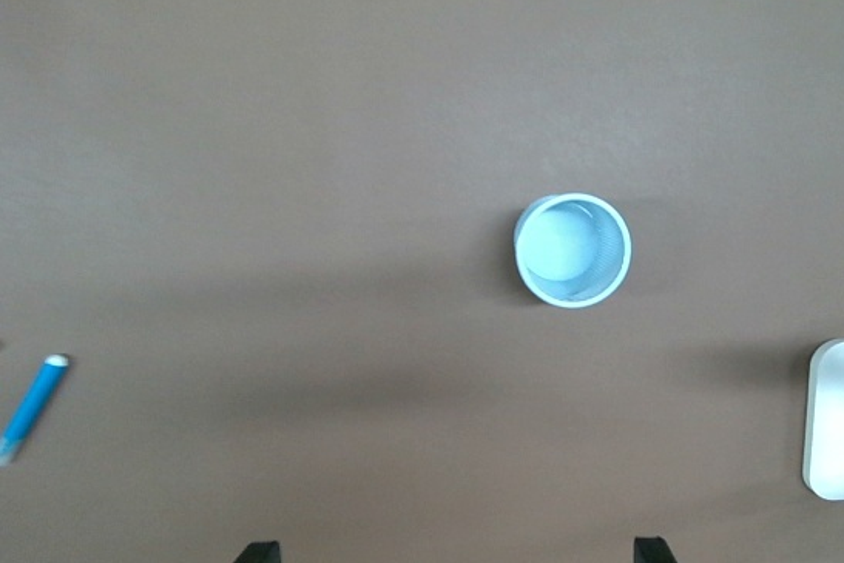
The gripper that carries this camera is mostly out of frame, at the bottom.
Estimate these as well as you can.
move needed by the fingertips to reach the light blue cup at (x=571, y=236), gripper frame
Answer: Estimate: 8.4 cm right, 10.1 cm up and 40.6 cm forward.
